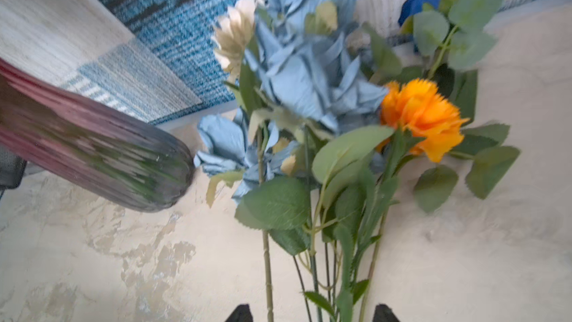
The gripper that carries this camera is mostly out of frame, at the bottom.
Robot, how far forward along the tool axis is the orange bloom from your fingertips (inches)? Round it. Reply in plain English.
Answer:
In the gripper's forward direction, the gap from the tips to the orange bloom measures 4 inches.
Relative to the hand, does the orange bloom fall on the left or right? Reply in plain English.
Answer:
The orange bloom lies to the gripper's right.
